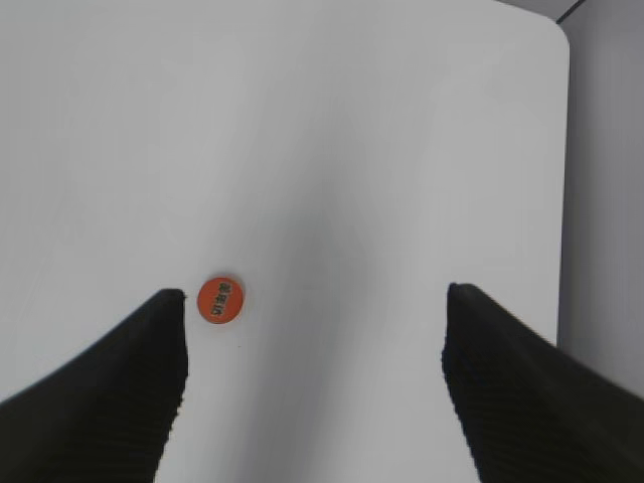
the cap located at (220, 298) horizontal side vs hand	left
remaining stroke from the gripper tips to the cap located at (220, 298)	0.154 m
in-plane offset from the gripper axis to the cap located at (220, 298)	0.057 m to the left, 0.091 m down
